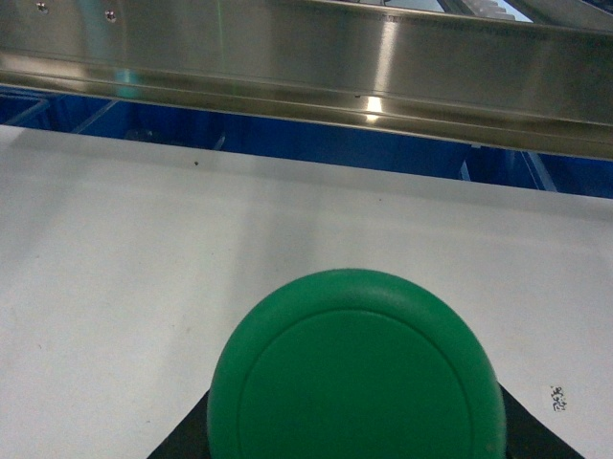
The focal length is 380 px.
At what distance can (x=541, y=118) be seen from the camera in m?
0.325

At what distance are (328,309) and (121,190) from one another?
39.6 centimetres

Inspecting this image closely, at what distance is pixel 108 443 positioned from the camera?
248 millimetres

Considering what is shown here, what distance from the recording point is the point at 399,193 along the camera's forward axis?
423 millimetres

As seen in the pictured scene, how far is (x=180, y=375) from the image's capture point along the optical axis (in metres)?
0.281

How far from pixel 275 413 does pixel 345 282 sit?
0.025 metres

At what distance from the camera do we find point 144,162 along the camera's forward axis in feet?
1.403

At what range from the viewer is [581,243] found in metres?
0.396

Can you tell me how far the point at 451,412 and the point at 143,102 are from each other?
372 mm

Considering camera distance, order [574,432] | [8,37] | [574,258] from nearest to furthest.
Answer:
[574,432] → [8,37] → [574,258]

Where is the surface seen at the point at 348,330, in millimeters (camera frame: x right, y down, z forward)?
(5, 16, 64)

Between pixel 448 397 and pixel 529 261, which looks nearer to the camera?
pixel 448 397

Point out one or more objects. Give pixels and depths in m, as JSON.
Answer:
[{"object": "green button", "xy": [356, 371], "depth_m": 0.063}]

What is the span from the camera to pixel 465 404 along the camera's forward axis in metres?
0.062

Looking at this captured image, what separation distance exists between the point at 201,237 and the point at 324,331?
32.1 cm

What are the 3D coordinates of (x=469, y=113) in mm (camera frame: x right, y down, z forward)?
(135, -109, 335)

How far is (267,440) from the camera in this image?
0.206 feet

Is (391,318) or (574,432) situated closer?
(391,318)
